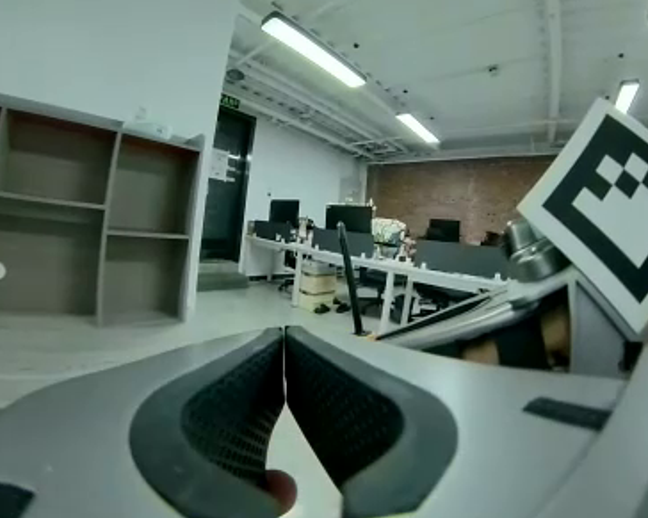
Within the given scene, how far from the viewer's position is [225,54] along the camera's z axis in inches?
31.81

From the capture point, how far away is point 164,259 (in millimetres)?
826

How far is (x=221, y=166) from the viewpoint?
11.856ft

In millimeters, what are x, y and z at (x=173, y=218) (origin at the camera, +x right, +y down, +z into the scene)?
(-509, -125, 820)

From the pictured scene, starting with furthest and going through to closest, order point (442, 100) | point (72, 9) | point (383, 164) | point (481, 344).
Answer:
point (383, 164) > point (442, 100) > point (72, 9) > point (481, 344)

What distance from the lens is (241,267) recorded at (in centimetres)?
401.7

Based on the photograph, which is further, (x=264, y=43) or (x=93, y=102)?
(x=264, y=43)

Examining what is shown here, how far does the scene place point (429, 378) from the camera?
0.078m

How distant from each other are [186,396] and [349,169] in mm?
5702

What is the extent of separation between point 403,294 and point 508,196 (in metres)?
2.657

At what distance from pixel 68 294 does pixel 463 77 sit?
3.842 m

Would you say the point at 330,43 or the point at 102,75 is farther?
the point at 330,43

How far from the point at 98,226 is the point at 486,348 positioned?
0.916 metres

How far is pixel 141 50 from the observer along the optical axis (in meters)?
0.579

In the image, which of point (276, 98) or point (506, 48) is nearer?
point (506, 48)

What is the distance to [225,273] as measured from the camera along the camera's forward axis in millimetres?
3702

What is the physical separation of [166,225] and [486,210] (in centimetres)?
515.5

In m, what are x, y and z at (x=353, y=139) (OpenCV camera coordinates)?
(0.618, -2.259, 4.855)

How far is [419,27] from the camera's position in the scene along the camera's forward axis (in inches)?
72.89

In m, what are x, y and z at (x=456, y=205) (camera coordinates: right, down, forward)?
(2.509, -0.915, 4.864)

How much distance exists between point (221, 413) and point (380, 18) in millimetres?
2765

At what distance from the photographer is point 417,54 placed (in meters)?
2.270

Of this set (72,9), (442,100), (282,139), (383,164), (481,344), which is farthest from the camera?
(383,164)
